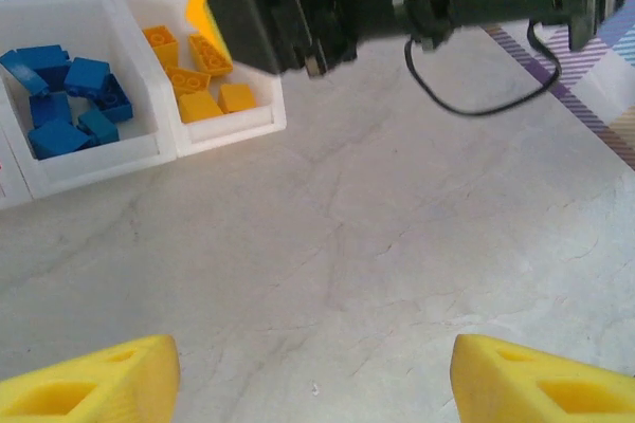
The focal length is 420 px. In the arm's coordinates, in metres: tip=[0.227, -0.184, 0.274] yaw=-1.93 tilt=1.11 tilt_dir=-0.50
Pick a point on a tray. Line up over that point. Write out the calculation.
Tray: pixel (233, 130)
Spot straight below the gripper: below the image
Error right in the image: about -0.024 m
Error up in the image: about 0.274 m
Image right, in the arm's axes = (cos(yaw), sin(yaw)) = (cos(-1.93), sin(-1.93)) = (-0.352, -0.936)
Image up, in the arm's axes = (-sin(yaw), cos(yaw)) = (0.936, -0.352)
Move = error right * image right + error up * image up = -0.024 * (-0.352, -0.936) + 0.274 * (0.936, -0.352) = (0.265, -0.074) m
Goal = tip + move = (0.227, -0.184) + (0.265, -0.074) = (0.492, -0.258) m
Length of the move = sqrt(0.265^2 + (-0.074)^2) = 0.275 m
Lined up before the move (within 0.02 m)? 0.275 >= 0.02, so no
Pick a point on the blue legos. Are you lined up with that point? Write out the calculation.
Blue legos: pixel (87, 76)
Spot straight below the gripper: below the image
Error right in the image: about -0.167 m
Error up in the image: about 0.304 m
Image right, in the arm's axes = (cos(yaw), sin(yaw)) = (cos(-1.93), sin(-1.93)) = (-0.352, -0.936)
Image up, in the arm's axes = (-sin(yaw), cos(yaw)) = (0.936, -0.352)
Move = error right * image right + error up * image up = -0.167 * (-0.352, -0.936) + 0.304 * (0.936, -0.352) = (0.343, 0.049) m
Goal = tip + move = (0.227, -0.184) + (0.343, 0.049) = (0.570, -0.135) m
Length of the move = sqrt(0.343^2 + 0.049^2) = 0.346 m
Lined up (within 0.02 m)? 0.346 >= 0.02, so no
